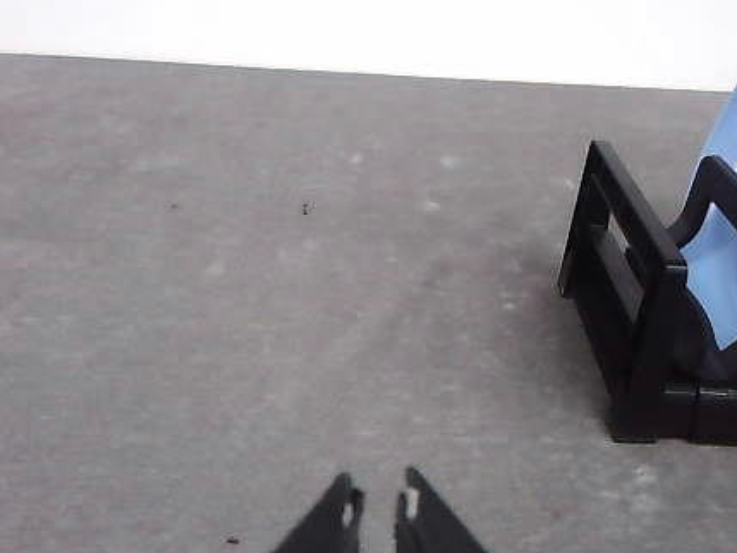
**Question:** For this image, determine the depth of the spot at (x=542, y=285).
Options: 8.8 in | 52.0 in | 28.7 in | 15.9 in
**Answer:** 15.9 in

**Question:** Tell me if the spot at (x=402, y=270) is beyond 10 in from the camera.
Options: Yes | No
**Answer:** Yes

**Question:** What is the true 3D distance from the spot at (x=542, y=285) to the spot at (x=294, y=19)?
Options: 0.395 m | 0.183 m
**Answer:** 0.395 m

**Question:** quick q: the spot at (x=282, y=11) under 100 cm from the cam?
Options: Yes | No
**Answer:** Yes

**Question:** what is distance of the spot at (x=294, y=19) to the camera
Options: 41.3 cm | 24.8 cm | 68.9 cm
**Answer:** 68.9 cm

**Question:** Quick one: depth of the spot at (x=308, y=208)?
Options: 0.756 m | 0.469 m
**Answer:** 0.469 m

